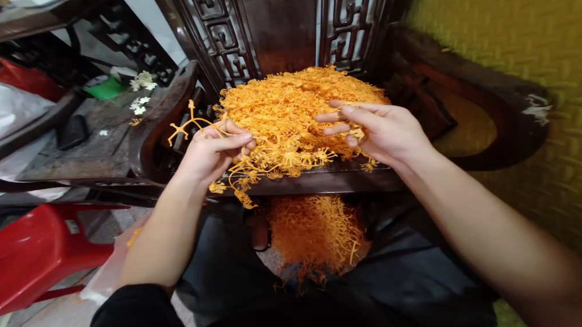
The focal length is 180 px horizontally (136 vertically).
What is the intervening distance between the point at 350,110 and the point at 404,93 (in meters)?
0.341

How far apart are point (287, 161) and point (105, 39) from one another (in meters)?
0.510

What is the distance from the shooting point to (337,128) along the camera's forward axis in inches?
9.93

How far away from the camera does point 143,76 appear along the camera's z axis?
0.503m

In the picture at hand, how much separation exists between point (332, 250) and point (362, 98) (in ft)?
1.643

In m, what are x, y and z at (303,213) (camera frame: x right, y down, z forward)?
(0.033, 0.188, 0.545)

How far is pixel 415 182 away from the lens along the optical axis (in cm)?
25.7

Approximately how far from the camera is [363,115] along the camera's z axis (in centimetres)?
23.7

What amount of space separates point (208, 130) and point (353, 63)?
0.572 metres

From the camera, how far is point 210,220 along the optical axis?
0.333 m

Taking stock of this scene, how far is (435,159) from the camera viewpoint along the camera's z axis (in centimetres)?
23.3

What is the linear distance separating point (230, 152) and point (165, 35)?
0.653 metres

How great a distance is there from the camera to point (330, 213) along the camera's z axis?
0.571 m

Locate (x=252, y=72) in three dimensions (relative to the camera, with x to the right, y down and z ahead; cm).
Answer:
(-12.8, -39.5, 55.8)

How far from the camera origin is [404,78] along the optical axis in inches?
18.90

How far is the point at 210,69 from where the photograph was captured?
20.94 inches

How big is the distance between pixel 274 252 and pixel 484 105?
78.4 centimetres

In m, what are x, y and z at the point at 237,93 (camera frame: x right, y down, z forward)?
(-0.145, -0.248, 0.456)
